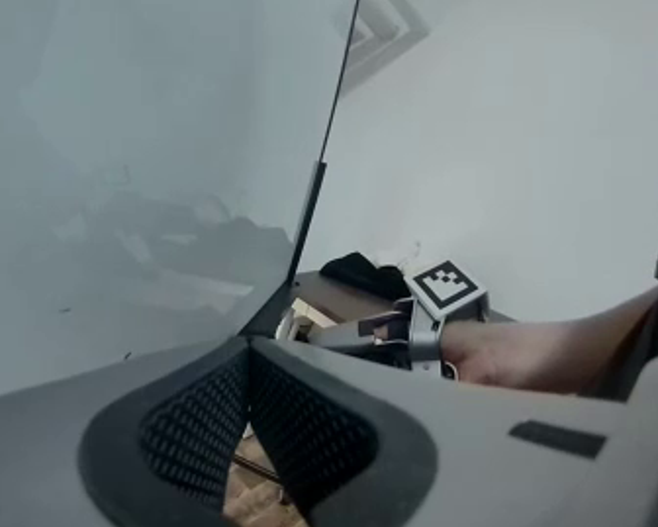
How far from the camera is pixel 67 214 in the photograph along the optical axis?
0.325 feet

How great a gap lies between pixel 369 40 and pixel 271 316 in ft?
5.777

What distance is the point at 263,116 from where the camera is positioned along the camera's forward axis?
0.288m

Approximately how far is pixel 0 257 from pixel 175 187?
121 millimetres

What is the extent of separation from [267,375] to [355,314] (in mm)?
860

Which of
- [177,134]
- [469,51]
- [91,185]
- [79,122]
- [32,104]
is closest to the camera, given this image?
[32,104]

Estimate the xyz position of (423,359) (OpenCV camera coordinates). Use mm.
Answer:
(94, 94, 303)

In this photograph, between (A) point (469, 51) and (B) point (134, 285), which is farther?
(A) point (469, 51)

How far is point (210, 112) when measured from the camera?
186mm

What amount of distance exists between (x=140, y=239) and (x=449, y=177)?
154.5 centimetres

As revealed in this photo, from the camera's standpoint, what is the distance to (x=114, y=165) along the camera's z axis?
0.116m

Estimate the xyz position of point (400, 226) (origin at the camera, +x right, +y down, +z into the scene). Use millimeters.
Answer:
(382, -190, 1619)

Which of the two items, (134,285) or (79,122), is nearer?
(79,122)

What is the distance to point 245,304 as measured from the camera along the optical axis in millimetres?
476

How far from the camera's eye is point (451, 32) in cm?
131.1

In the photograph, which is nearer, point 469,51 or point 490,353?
point 490,353

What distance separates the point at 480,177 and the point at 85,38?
5.222ft

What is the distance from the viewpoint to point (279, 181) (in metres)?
0.431

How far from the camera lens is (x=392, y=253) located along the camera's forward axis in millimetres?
1301

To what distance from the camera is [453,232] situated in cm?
149.4

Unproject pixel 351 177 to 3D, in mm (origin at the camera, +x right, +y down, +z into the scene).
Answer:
(144, -496, 1717)

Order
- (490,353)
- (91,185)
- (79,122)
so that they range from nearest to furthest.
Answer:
(79,122) → (91,185) → (490,353)

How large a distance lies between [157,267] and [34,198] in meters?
0.116
